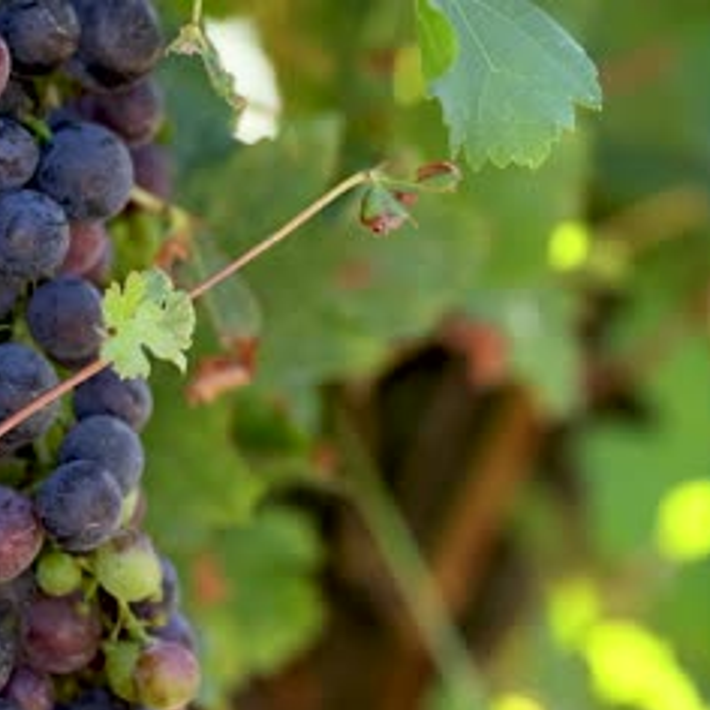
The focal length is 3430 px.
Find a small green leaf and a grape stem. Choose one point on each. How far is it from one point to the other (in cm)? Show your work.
Small green leaf: pixel (145, 323), depth: about 53.8 cm
Grape stem: pixel (76, 380), depth: about 53.5 cm
Gap across the image: about 1.4 cm
Depth gap = 53.8 - 53.5 = 0.3 cm
Distance = sqrt(gap across the image^2 + depth gap^2) = sqrt(1.4^2 + 0.3^2) = 1.4 cm
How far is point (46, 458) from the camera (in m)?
0.555
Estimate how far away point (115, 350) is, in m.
0.536
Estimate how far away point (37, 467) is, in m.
0.556
